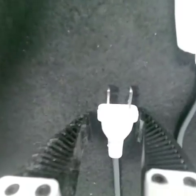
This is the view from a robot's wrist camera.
estimated 3D distance, the white two-prong plug at (x=117, y=118) to point (x=120, y=50) (inches): 1.5
point (x=139, y=20) camera distance (inches): 3.7
spatial distance point (x=139, y=20) to point (x=56, y=161) (inches): 3.2
the white two-prong plug at (x=117, y=118) camera distance (inches): 4.2
point (x=121, y=26) → point (x=86, y=93) length (inches): 1.7
estimated depth of point (x=121, y=26) (inches): 3.8
